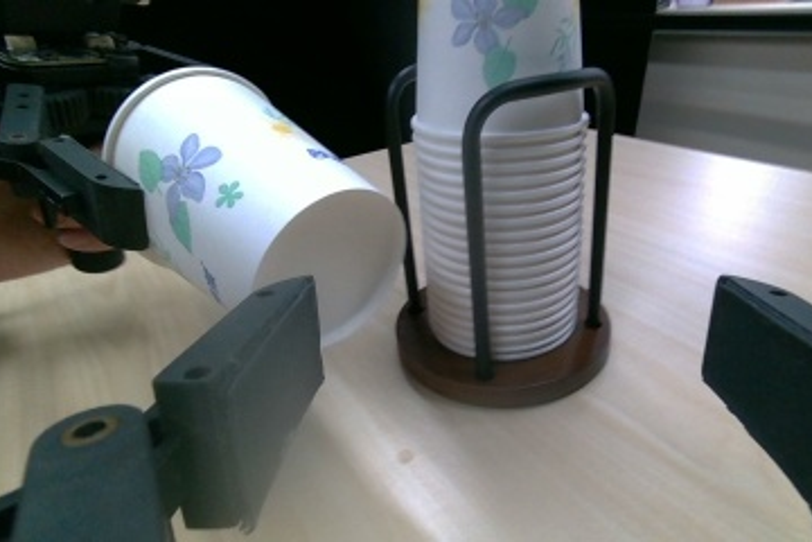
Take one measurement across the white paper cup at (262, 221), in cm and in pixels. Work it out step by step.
Actual size ≈ 9.7 cm
Edges: (122, 104), (371, 313)
Size in the image = √((371 − 122)² + (313 − 104)²) = 325 px
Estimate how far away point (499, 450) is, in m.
0.189
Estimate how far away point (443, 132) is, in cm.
17.8
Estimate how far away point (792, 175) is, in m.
0.433
